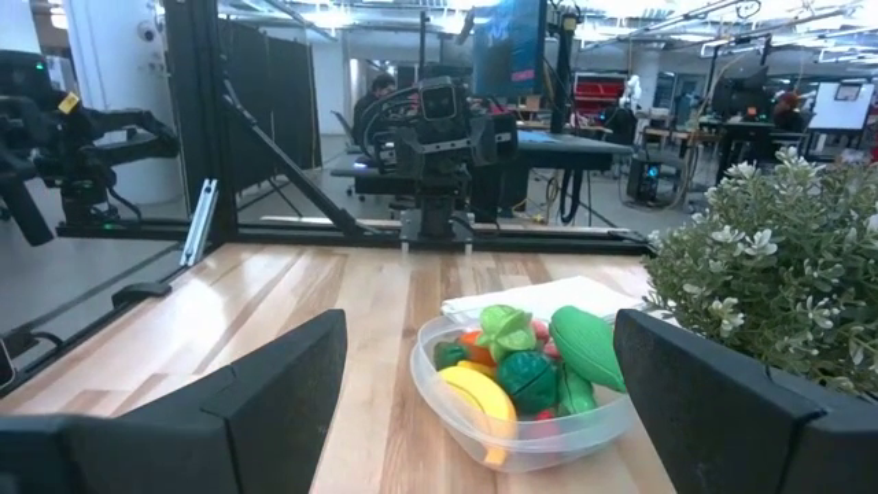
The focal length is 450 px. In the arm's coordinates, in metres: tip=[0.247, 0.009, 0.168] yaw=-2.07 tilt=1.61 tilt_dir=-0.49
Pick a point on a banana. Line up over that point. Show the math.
Banana: pixel (473, 386)
Going straight down, the gripper lands: below the image
Gap right in the image ~ 0.027 m
Gap up in the image ~ 0.197 m
Image right, in the arm's axes = (cos(yaw), sin(yaw)) = (cos(-2.07), sin(-2.07)) = (-0.479, -0.878)
Image up, in the arm's axes = (-sin(yaw), cos(yaw)) = (0.878, -0.479)
Move = gap right * image right + gap up * image up = 0.027 * (-0.479, -0.878) + 0.197 * (0.878, -0.479) = (0.160, -0.118) m
New position = tip + move = (0.247, 0.009) + (0.160, -0.118) = (0.407, -0.109) m
Length of the move = sqrt(0.160**2 + (-0.118)**2) = 0.199 m
Already lined up (within 0.02 m)? 0.199 >= 0.02, so no
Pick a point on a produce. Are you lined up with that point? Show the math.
Produce: pixel (526, 371)
Going straight down, the gripper lands: below the image
Gap right in the image ~ 0.065 m
Gap up in the image ~ 0.198 m
Image right, in the arm's axes = (cos(yaw), sin(yaw)) = (cos(-2.07), sin(-2.07)) = (-0.479, -0.878)
Image up, in the arm's axes = (-sin(yaw), cos(yaw)) = (0.878, -0.479)
Move = gap right * image right + gap up * image up = 0.065 * (-0.479, -0.878) + 0.198 * (0.878, -0.479) = (0.143, -0.152) m
New position = tip + move = (0.247, 0.009) + (0.143, -0.152) = (0.390, -0.143) m
Length of the move = sqrt(0.143**2 + (-0.152)**2) = 0.209 m
Lined up (within 0.02 m)? 0.209 >= 0.02, so no
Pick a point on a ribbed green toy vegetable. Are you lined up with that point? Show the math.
Ribbed green toy vegetable: pixel (580, 331)
Going straight down, the gripper lands: below the image
Gap right in the image ~ 0.113 m
Gap up in the image ~ 0.228 m
Image right, in the arm's axes = (cos(yaw), sin(yaw)) = (cos(-2.07), sin(-2.07)) = (-0.479, -0.878)
Image up, in the arm's axes = (-sin(yaw), cos(yaw)) = (0.878, -0.479)
Move = gap right * image right + gap up * image up = 0.113 * (-0.479, -0.878) + 0.228 * (0.878, -0.479) = (0.146, -0.208) m
New position = tip + move = (0.247, 0.009) + (0.146, -0.208) = (0.393, -0.199) m
Length of the move = sqrt(0.146**2 + (-0.208)**2) = 0.254 m
Lined up (within 0.02 m)? 0.254 >= 0.02, so no
